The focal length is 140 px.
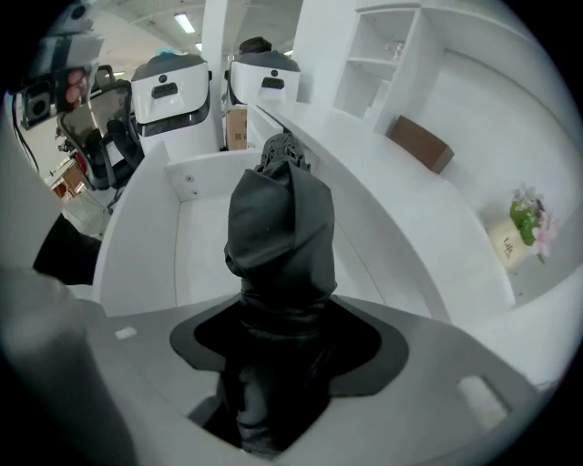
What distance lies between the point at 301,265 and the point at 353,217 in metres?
0.176

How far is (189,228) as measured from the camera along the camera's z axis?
8.05 inches

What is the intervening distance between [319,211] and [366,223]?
0.145m

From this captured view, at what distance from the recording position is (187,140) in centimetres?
75.6

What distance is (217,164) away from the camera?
0.664ft

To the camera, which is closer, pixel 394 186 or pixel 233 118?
pixel 394 186

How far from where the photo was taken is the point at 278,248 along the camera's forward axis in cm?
7.2

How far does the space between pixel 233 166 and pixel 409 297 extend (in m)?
0.329

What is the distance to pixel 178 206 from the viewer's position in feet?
0.714

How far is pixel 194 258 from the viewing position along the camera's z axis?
0.593ft

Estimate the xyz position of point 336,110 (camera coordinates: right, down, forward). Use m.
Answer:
(0.209, -0.537, 0.483)

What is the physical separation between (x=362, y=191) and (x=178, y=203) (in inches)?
11.76

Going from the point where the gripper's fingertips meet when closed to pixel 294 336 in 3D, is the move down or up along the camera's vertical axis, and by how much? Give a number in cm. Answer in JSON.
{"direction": "down", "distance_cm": 1.9}

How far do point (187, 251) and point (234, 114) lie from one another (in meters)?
0.810

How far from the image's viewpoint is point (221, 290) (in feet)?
0.539

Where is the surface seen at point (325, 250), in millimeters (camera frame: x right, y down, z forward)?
(22, 12, 81)

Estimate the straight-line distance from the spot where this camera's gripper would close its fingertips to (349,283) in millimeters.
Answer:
134

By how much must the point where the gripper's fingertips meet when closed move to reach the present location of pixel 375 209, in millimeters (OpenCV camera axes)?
(84, -72, 5)

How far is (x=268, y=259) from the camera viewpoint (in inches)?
2.82

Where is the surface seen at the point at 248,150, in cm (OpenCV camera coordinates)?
(-7.2, -13.8, 21.3)

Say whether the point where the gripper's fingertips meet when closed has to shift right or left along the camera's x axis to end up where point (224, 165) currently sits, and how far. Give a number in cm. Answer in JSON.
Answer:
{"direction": "left", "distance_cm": 10.3}

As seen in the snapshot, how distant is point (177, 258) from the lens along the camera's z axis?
0.174m

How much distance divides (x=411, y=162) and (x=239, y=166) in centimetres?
37.6

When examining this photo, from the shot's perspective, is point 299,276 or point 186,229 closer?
point 299,276

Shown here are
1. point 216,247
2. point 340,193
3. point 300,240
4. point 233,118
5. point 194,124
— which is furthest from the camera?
point 194,124

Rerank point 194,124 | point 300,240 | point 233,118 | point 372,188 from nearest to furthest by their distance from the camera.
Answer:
point 300,240 → point 372,188 → point 233,118 → point 194,124

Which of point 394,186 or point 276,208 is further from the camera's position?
point 394,186
